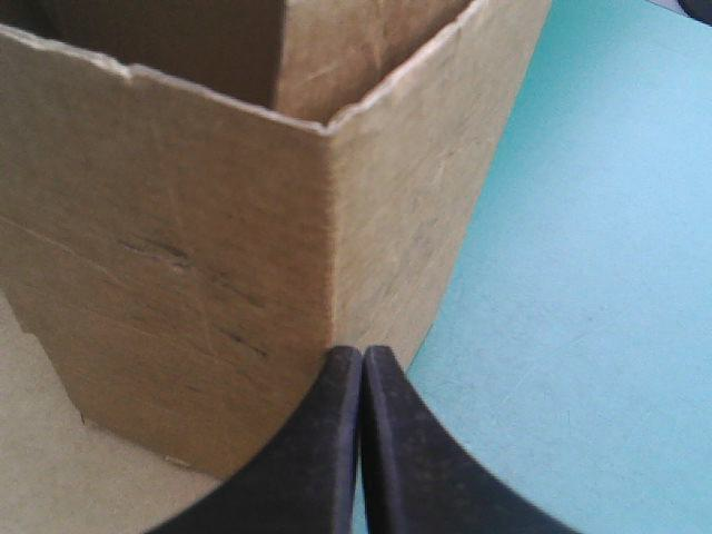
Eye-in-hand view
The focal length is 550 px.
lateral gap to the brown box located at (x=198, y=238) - 3.2 cm to the left
